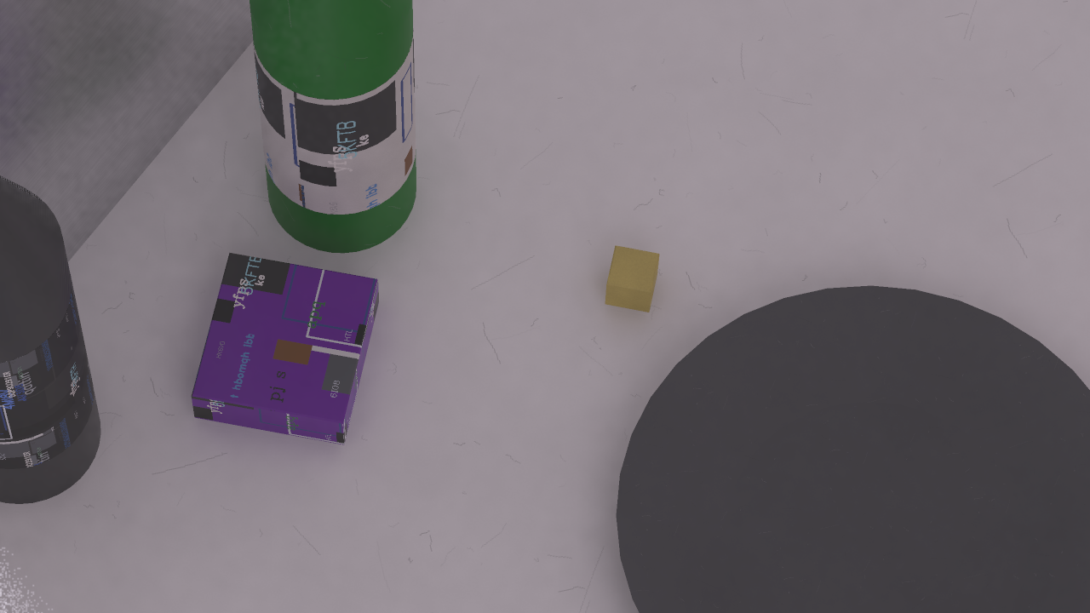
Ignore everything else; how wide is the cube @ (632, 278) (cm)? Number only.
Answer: 2
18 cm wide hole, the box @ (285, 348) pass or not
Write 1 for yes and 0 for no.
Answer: 1
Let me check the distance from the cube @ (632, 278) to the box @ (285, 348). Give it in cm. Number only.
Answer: 18
